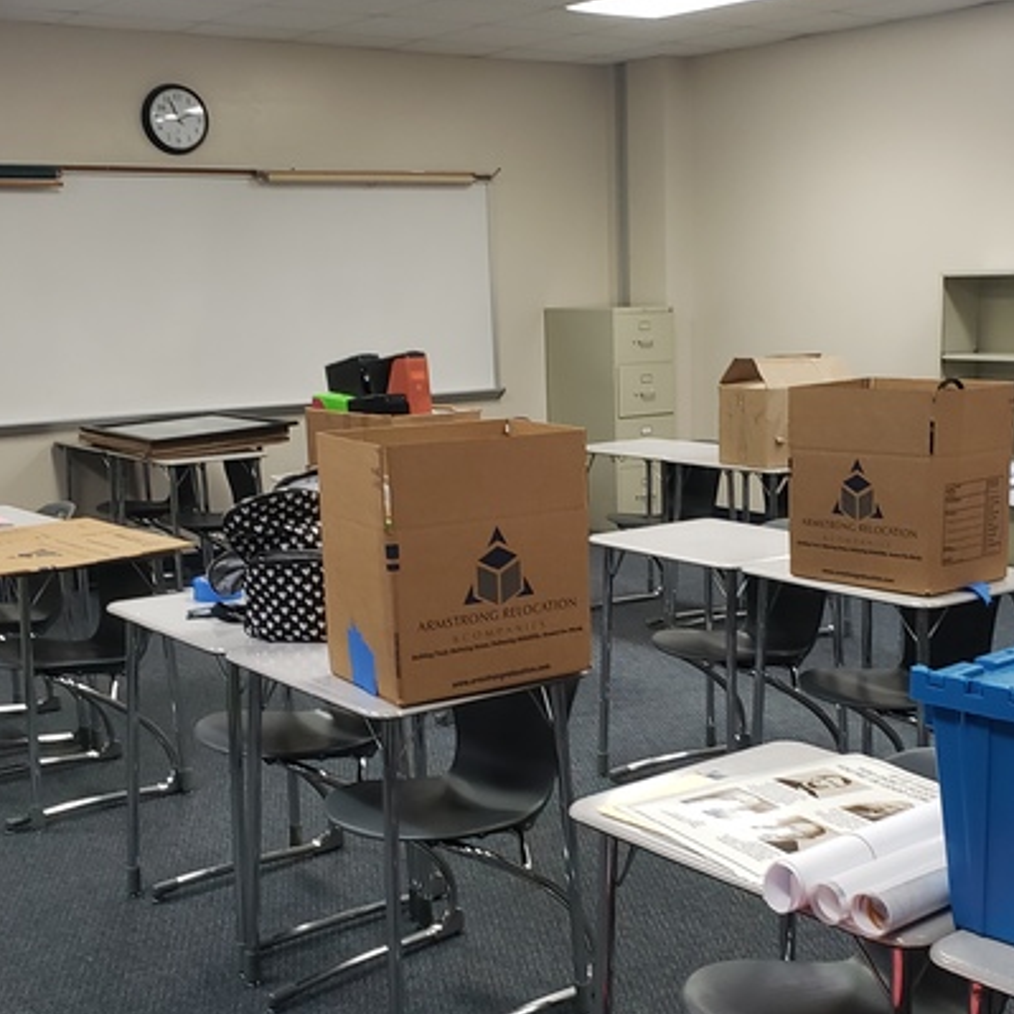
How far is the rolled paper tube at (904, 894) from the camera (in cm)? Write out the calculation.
Endpoints: (849, 916), (947, 871)
Physical span ≈ 12.2 cm
Span in the image = √((947 − 849)² + (916 − 871)²) = 108 px
Focal length ≈ 1480 px
Distance = focal length × physical span ÷ span in the image = 1480 × 12.2 ÷ 108 = 167.2 cm
